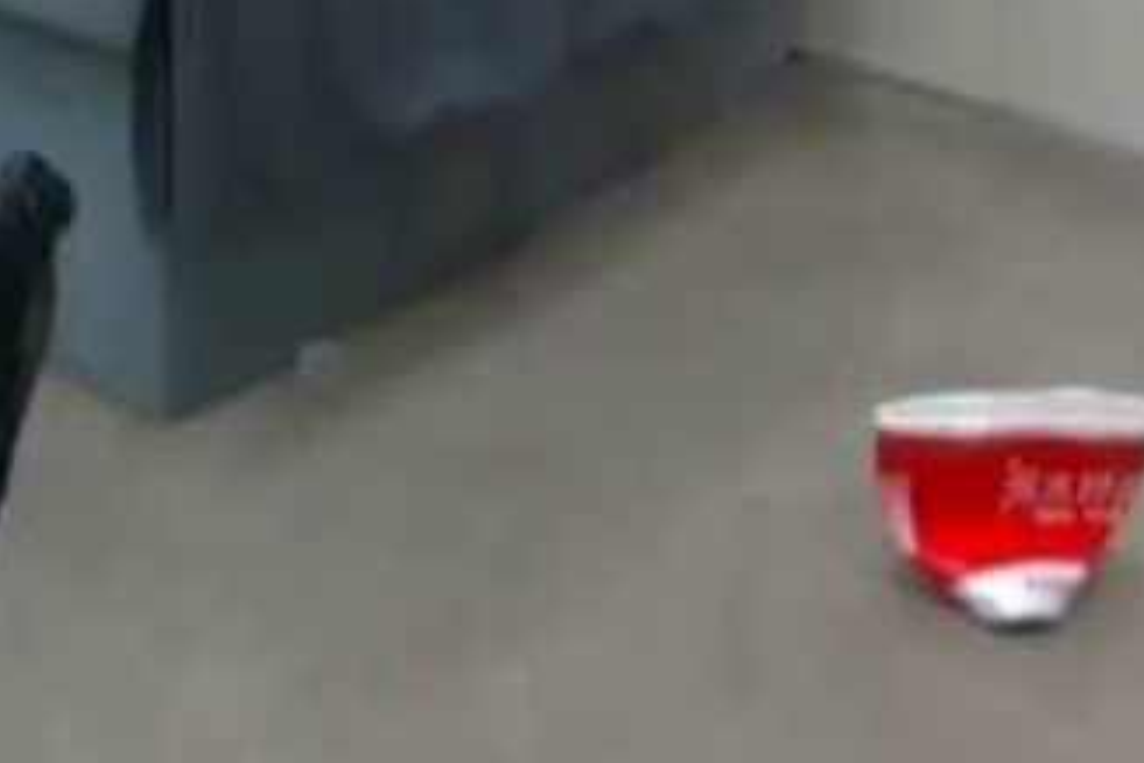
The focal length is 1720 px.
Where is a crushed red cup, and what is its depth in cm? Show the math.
Pixel: (1012, 488)
Opposite edges: (886, 509), (1131, 509)
Span in the image = 1131 - 886 = 245 px
Real span ≈ 13.5 cm
Distance = focal length · real span / span in the image = 1720 · 13.5 / 245 = 94.8 cm
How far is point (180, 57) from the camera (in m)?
0.86
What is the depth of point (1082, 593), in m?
0.92
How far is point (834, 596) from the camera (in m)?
0.90
